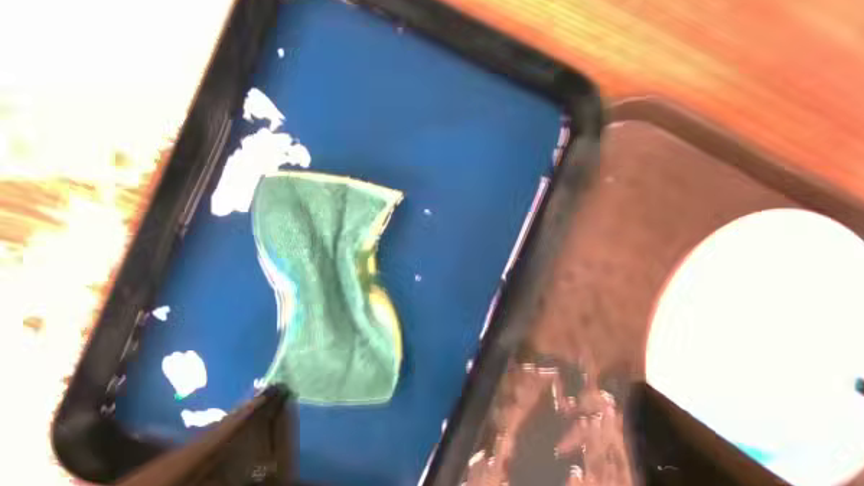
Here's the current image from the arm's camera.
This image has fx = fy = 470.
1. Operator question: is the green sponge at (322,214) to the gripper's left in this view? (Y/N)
Y
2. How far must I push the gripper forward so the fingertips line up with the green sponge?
0.137 m
